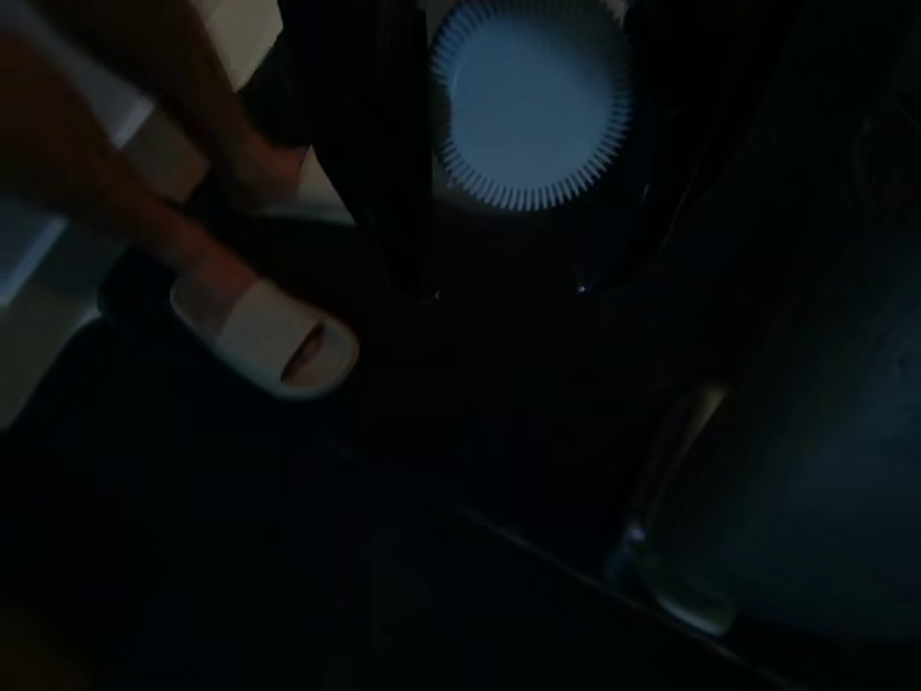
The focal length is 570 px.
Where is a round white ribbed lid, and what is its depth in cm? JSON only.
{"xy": [531, 104], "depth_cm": 7.5}
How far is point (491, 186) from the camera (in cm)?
8.2
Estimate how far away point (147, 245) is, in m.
0.53
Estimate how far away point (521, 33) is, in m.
0.07
